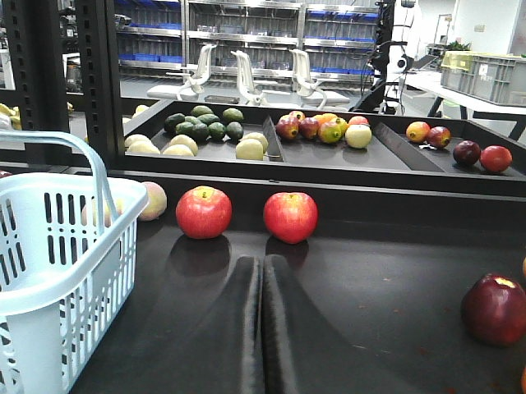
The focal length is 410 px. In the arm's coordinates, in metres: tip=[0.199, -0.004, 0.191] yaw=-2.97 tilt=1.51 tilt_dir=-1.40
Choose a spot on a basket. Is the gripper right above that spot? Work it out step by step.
Basket: pixel (66, 283)
Spot straight below the gripper: below the image
Offset right in the image ≈ -0.145 m
Offset up in the image ≈ 0.177 m
Image right, in the arm's axes = (cos(yaw), sin(yaw)) = (cos(-2.97), sin(-2.97)) = (-0.985, -0.171)
Image up, in the arm's axes = (-sin(yaw), cos(yaw)) = (0.171, -0.985)
Move = offset right × image right + offset up × image up = -0.145 × (-0.985, -0.171) + 0.177 × (0.171, -0.985) = (0.173, -0.150) m
Target = tip + move = (0.199, -0.004) + (0.173, -0.150) = (0.372, -0.154) m
Length of the move = √(0.173² + (-0.150)²) = 0.229 m
Lined up (within 0.02 m)? 0.229 ≥ 0.02, so no
